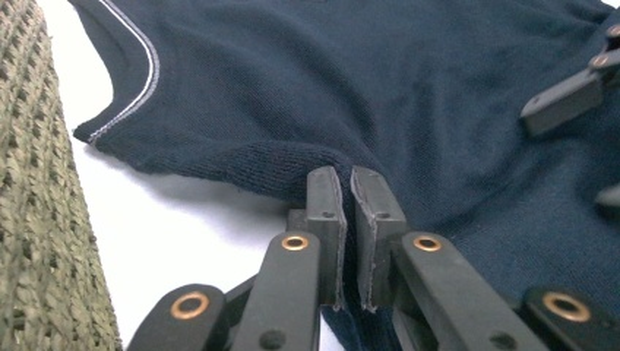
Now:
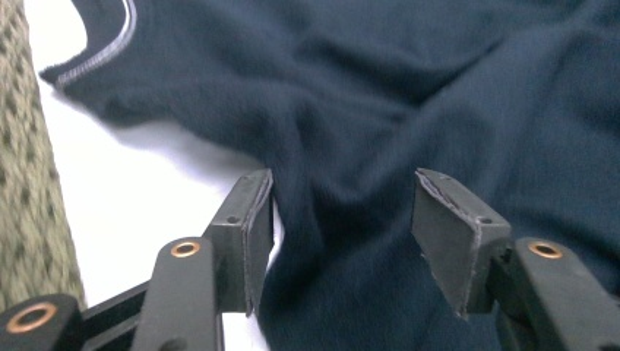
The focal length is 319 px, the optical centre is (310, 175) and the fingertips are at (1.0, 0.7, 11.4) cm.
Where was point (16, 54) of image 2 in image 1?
[52, 117]
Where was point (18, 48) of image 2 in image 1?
[53, 110]
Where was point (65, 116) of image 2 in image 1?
[99, 174]
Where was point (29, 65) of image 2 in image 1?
[63, 123]
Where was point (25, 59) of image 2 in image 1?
[59, 118]
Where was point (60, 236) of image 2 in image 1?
[103, 305]
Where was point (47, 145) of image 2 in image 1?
[84, 208]
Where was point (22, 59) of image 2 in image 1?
[57, 120]
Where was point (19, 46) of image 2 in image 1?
[54, 106]
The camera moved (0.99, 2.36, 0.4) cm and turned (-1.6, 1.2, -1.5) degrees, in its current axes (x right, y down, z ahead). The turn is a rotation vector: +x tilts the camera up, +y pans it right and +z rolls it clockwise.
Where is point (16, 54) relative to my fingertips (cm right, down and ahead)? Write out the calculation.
In image 1: (52, 117)
Lens distortion: small
Without the rotation = (52, 117) rotated by (1.6, -1.2, 1.5) degrees = (41, 100)
Shift in y = 100 - 54 = 46 px
Pixels from centre = 100 - 175 = -75 px
Depth = (focal length * move down - pixels from centre * move ahead) / shift = (319 * 2.36 - (-75) * 0.4) / 46 = (752.84 - (-30)) / 46 = 782.84 / 46 = 17.0 cm
Right of the camera = (x - centre x) * depth / focal length = (16 - 310) * 17.0 / 319 = -15.7 cm
Down from the camera = (y - centre y) * depth / focal length = (54 - 175) * 17.0 / 319 = -6.4 cm
Offset = (right, down, depth) - fingertips = (-15.7, -6.4, 17.0) - (1.0, 0.7, 11.4) = (-16.7, -7.1, 5.6) cm
Is that point where the fingertips would close? no
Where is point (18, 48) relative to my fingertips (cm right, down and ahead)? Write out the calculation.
In image 1: (53, 110)
Lens distortion: small
Without the rotation = (53, 110) rotated by (1.6, -1.2, 1.5) degrees = (42, 92)
Shift in y = 92 - 48 = 44 px
Pixels from centre = 92 - 175 = -83 px
Depth = (focal length * move down - pixels from centre * move ahead) / shift = (319 * 2.36 - (-83) * 0.4) / 44 = (752.84 - (-33.2)) / 44 = 786.04 / 44 = 17.9 cm
Right of the camera ≈ -16.6 cm
Down from the camera ≈ -7.2 cm
Offset = (right, down, depth) - fingertips = (-16.6, -7.2, 17.9) - (1.0, 0.7, 11.4) = (-17.6, -7.9, 6.5) cm
Is that point where the fingertips would close? no
